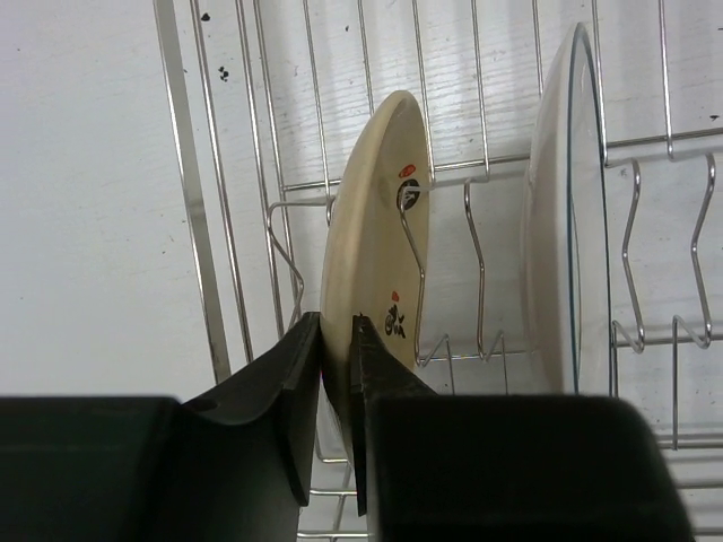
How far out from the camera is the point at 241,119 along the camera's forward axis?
0.285 meters

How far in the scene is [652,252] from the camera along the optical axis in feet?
0.848

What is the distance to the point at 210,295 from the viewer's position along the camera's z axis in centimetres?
30.3

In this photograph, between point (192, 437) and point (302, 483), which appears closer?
point (192, 437)

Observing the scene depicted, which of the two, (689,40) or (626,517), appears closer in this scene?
(626,517)

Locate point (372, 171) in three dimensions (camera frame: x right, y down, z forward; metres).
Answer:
(0.007, -0.036, 0.154)

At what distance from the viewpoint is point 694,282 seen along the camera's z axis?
0.257 meters

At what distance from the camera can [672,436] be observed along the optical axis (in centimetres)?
27.0

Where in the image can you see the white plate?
[552, 226]

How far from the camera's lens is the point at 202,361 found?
311mm

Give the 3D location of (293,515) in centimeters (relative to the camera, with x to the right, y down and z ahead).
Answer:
(-1.2, 4.7, 8.7)

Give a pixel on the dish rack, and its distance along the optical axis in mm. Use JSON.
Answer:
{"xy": [186, 168], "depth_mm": 294}

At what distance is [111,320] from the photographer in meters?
0.317

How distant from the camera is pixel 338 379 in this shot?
13.1cm

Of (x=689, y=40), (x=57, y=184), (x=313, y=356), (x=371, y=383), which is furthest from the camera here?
(x=57, y=184)

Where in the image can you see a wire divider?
(417,260)

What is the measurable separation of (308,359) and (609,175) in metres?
0.231

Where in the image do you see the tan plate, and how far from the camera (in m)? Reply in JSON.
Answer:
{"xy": [379, 216], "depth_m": 0.173}

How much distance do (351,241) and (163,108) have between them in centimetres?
21.9

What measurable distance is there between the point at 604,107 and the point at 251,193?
219 mm

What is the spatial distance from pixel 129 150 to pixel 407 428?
32.3 cm
